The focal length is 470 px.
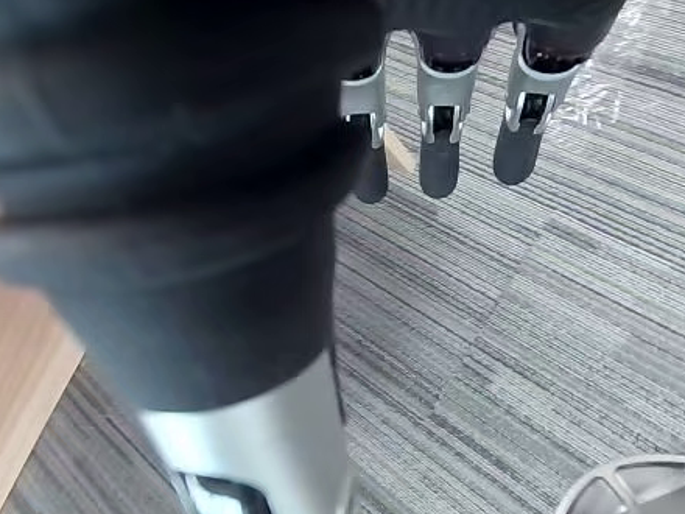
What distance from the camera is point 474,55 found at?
132 mm

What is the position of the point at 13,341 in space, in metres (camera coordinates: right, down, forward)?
(-0.576, 0.152, 0.872)

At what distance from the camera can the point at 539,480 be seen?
0.481 metres

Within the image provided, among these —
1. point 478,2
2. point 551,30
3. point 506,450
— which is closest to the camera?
point 478,2

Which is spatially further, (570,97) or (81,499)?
(81,499)

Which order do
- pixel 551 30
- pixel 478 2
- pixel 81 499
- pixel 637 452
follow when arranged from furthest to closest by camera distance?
pixel 81 499, pixel 637 452, pixel 551 30, pixel 478 2

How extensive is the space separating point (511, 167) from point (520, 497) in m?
0.438

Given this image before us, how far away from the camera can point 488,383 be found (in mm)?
532

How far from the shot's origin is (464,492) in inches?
20.28

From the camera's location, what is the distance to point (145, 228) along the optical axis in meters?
0.043

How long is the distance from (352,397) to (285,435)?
1.901ft

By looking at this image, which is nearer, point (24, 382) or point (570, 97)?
point (570, 97)

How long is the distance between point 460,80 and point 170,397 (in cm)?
12.3

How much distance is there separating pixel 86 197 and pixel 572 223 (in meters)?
0.567

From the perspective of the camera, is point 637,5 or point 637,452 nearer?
point 637,452

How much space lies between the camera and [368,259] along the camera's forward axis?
65.2 cm

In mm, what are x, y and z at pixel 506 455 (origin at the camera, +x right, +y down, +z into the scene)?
(185, 224, 503)

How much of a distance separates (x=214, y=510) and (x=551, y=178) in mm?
577

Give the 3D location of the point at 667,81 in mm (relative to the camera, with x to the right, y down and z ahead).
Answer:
(366, -198, 519)

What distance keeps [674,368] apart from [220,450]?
0.532 meters

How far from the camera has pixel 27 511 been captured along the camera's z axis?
850mm

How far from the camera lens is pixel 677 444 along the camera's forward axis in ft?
1.405

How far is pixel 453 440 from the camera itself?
53.6 cm
